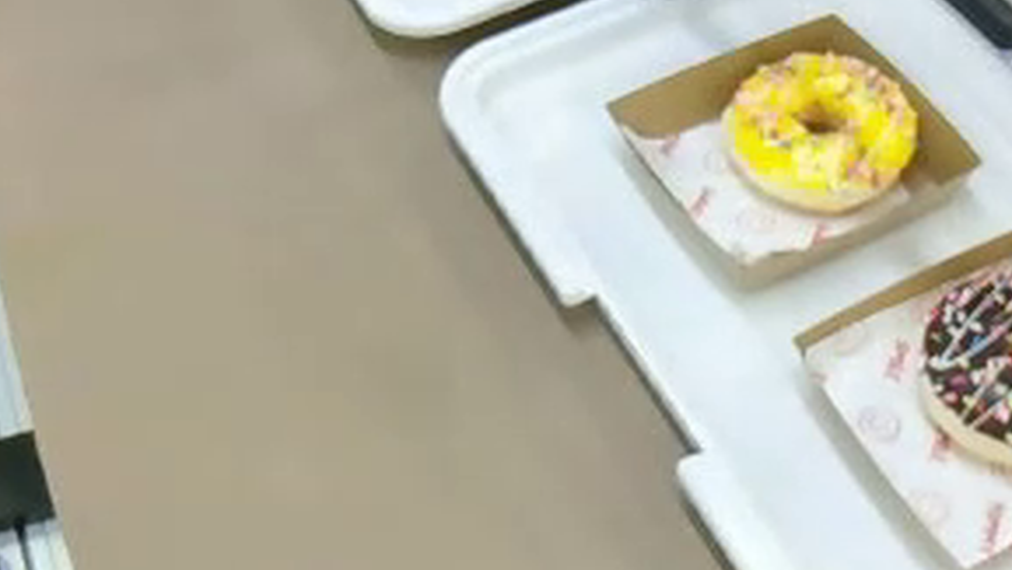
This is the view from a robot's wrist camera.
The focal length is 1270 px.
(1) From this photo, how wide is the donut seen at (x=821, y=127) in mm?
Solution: 93 mm
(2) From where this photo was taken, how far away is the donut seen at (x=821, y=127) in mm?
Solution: 620 mm
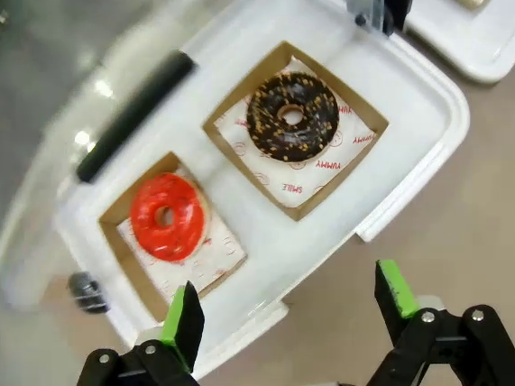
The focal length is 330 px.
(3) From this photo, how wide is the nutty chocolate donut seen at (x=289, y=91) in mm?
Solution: 90 mm
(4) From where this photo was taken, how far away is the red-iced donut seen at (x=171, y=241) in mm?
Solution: 322 mm
